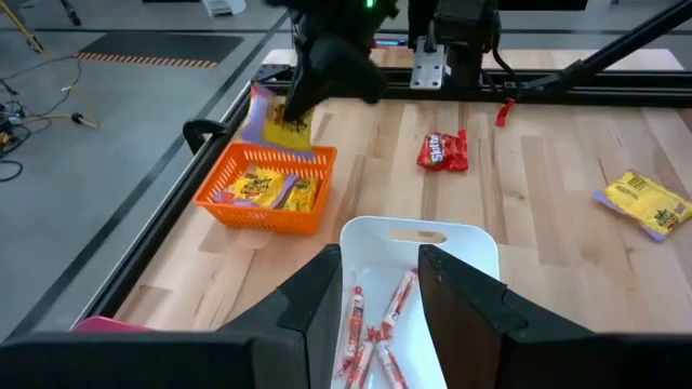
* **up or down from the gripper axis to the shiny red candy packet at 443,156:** down
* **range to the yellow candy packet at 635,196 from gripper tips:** 435 mm
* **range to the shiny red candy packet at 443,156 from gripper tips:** 389 mm
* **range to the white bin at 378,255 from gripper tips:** 263 mm
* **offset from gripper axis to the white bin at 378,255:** right: 20 mm / down: 127 mm
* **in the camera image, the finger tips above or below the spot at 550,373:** above
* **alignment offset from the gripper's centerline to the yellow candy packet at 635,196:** right: 320 mm / down: 80 mm
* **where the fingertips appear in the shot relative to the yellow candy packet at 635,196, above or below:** below
